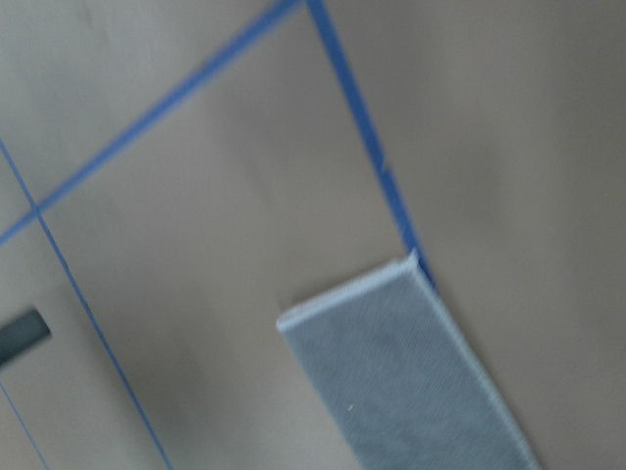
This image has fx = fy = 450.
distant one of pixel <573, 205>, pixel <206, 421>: pixel <206, 421>
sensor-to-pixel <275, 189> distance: 31.6 cm
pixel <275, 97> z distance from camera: 29.2 cm
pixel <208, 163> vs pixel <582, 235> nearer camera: pixel <582, 235>
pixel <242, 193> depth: 33.3 cm
